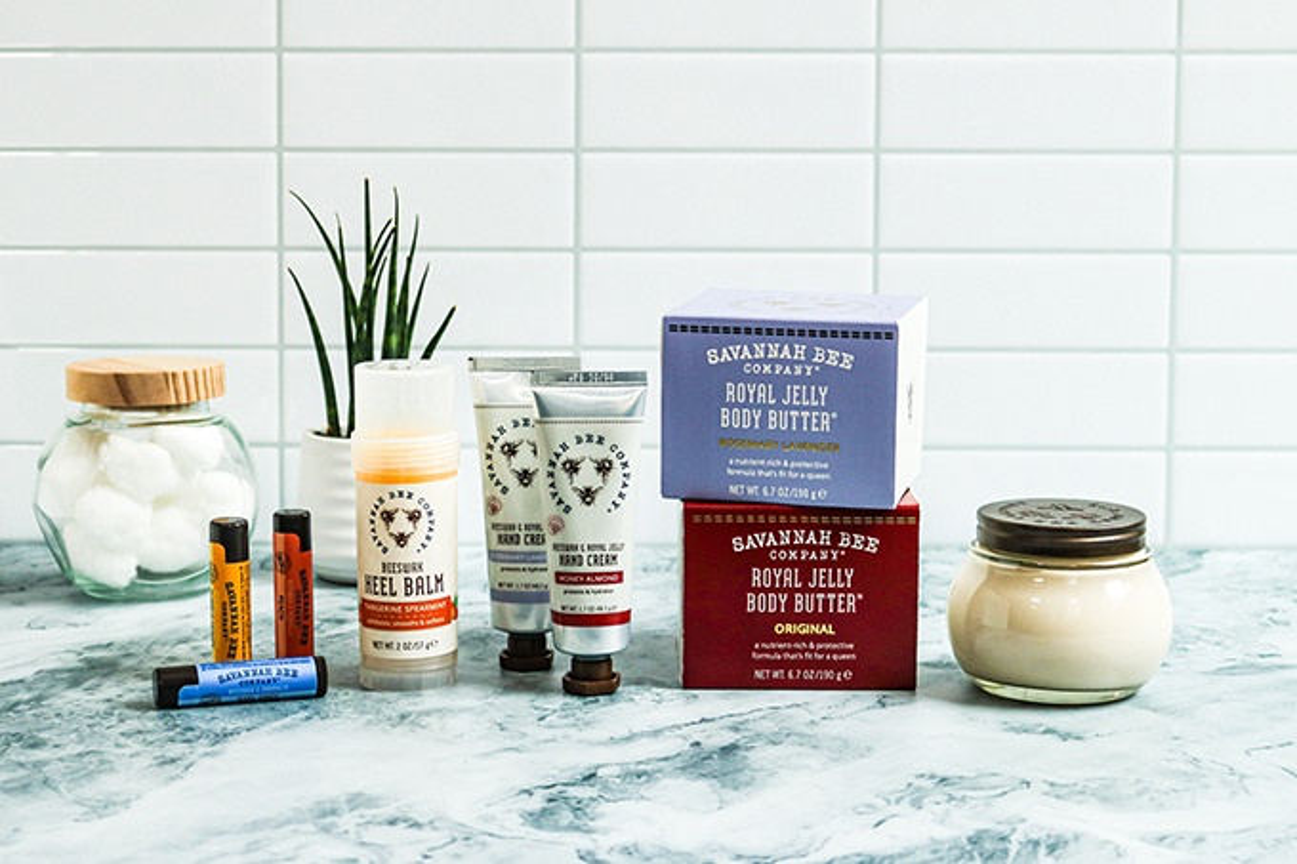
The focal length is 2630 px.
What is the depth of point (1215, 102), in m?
1.273
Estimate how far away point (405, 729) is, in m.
0.998
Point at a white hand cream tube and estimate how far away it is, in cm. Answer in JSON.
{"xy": [590, 514], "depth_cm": 101.8}
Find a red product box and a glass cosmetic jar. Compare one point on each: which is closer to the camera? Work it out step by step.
Red product box: pixel (800, 597), depth ~ 104.4 cm
Glass cosmetic jar: pixel (142, 477), depth ~ 115.5 cm
Depths: 104.4 < 115.5
Answer: red product box
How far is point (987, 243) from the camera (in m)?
1.281
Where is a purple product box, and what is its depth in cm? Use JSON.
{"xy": [794, 397], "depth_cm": 102.1}
